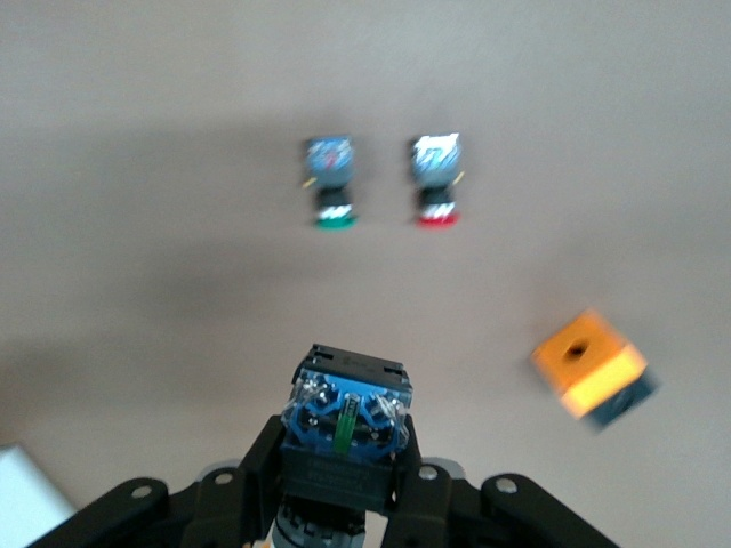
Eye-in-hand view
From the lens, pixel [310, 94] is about 36.9 cm away.
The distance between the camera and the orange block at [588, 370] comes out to 40.9 cm.
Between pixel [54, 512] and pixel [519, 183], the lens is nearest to pixel [519, 183].
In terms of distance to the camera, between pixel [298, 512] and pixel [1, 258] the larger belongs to pixel [1, 258].
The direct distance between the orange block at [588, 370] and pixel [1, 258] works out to 56.0 cm.
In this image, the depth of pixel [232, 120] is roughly 37.4 cm.
